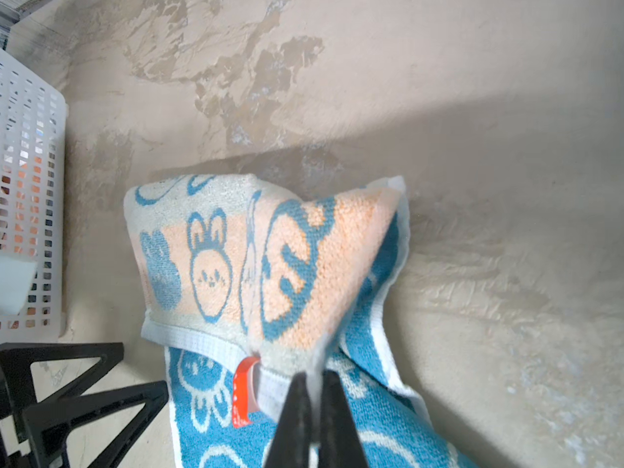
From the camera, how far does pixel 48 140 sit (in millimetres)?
373

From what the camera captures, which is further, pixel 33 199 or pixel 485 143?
pixel 33 199

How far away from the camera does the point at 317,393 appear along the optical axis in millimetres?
93

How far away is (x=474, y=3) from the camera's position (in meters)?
0.179

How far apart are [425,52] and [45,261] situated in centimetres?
39.0

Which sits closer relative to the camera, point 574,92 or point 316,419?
point 316,419

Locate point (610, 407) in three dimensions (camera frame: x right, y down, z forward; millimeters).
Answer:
(121, 66, 141)

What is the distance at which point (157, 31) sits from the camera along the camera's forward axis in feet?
1.091

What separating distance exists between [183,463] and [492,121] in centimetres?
28.7

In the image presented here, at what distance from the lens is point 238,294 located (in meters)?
0.226

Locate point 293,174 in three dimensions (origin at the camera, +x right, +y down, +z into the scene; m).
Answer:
(-0.013, -0.039, 0.229)

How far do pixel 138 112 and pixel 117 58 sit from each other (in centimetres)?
8.9

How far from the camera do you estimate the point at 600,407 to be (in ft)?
0.467

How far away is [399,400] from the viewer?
0.573ft

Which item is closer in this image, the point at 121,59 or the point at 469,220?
the point at 469,220

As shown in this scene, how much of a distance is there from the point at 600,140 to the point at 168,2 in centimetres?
38.0

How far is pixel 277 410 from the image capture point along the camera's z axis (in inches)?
6.35

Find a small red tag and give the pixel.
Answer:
(243, 390)
